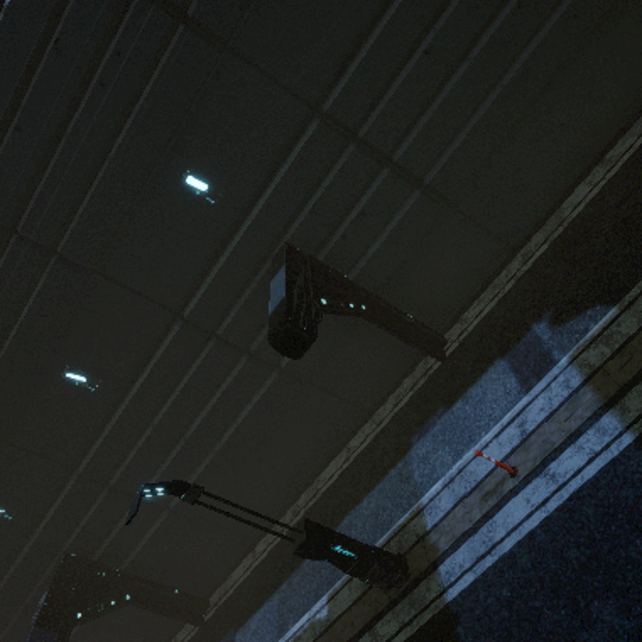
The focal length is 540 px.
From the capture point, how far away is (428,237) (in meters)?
12.8

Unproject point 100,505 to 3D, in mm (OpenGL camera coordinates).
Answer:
(-6347, -5238, -16510)

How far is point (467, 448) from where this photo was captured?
11.5 meters

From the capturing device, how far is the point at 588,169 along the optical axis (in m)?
12.1

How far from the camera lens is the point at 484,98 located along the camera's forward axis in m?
11.1

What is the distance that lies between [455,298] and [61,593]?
45.3 feet

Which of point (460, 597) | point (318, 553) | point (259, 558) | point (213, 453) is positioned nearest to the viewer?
point (460, 597)

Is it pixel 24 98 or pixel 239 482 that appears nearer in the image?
pixel 24 98

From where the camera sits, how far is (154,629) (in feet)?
65.6

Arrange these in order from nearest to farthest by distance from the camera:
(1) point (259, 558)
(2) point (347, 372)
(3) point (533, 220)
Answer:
(3) point (533, 220) < (2) point (347, 372) < (1) point (259, 558)

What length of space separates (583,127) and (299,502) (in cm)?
1276

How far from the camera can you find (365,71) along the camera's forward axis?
34.7 feet

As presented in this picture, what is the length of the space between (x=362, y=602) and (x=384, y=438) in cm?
375

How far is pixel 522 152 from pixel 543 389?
17.5 ft

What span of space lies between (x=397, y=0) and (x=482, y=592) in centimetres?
1092

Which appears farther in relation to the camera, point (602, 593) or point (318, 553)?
point (318, 553)

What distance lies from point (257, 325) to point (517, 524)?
7.21 metres

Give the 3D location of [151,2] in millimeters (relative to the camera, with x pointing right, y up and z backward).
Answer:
(-3222, 6067, -9763)

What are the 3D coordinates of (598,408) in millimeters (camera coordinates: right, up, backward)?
(4683, -1419, -9165)

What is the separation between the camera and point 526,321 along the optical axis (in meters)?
11.7

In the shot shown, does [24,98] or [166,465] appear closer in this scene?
[24,98]

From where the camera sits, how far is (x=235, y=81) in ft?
35.3

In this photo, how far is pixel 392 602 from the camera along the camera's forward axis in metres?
11.5
